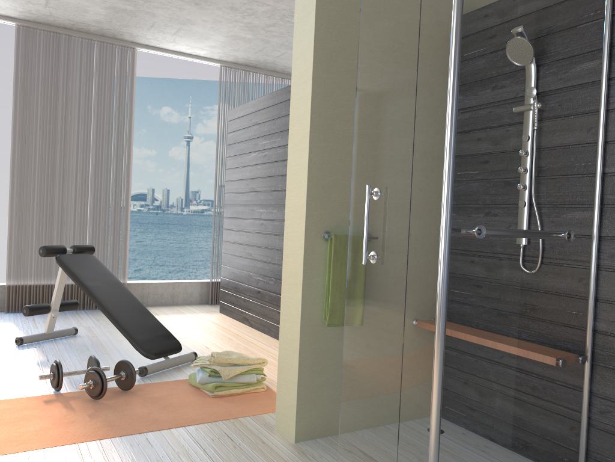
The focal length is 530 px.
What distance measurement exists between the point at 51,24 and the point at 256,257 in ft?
9.71

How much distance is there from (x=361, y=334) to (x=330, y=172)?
2.61 feet

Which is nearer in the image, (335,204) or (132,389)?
(335,204)

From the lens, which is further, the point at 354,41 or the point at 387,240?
the point at 354,41

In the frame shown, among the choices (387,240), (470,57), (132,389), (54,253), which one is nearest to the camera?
(470,57)

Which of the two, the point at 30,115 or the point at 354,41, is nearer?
the point at 354,41

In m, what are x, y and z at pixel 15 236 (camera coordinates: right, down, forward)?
(-2.80, 0.05, 5.10)

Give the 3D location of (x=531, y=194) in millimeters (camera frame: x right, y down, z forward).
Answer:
(802, -132, 1908)

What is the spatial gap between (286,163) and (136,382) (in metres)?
2.12

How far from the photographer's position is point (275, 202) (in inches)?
182

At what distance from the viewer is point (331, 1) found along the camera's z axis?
8.01 feet

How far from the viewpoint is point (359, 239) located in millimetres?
2103

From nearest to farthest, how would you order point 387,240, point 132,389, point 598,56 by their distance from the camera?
point 387,240, point 598,56, point 132,389

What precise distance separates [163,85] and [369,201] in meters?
35.2

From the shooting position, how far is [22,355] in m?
3.66

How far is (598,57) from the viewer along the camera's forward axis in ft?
6.82

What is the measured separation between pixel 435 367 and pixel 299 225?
3.22ft

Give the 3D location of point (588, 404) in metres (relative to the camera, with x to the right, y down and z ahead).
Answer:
(1.13, 0.70, 2.14)

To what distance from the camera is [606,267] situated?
6.94ft

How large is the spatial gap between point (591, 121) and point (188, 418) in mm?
2259

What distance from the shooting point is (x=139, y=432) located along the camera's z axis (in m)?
2.48

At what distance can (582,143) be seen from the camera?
6.72ft

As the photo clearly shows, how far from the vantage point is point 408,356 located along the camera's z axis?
6.03 ft
